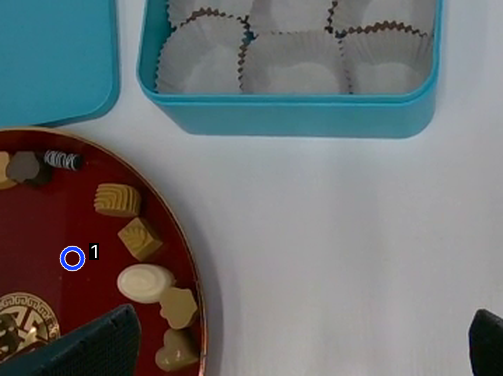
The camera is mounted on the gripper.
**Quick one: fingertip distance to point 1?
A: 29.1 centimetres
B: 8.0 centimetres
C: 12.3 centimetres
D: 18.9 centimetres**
A

